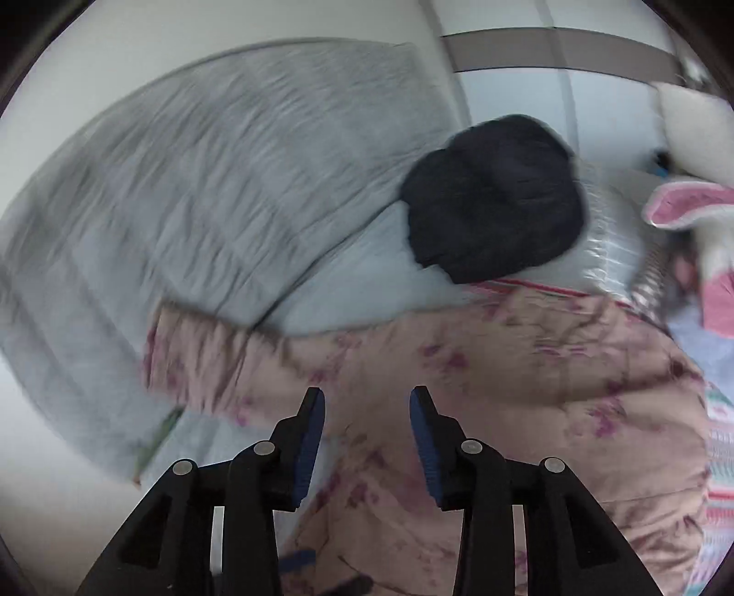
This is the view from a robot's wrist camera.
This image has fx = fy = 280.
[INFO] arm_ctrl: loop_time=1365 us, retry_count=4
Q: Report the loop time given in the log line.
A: The loop time is 1365 us.
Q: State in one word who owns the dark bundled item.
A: Unknown
Q: How far is the spot at (217, 100) to the point at (528, 390)? Round it. Answer in a sentence.
A: It comes to 78 cm.
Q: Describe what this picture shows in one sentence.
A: A black two-fingered gripper reaches over a bed with a rumpled pinkish-beige floral cloth, a dark bundled item, pillows and a grey padded headboard or cushion behind them.
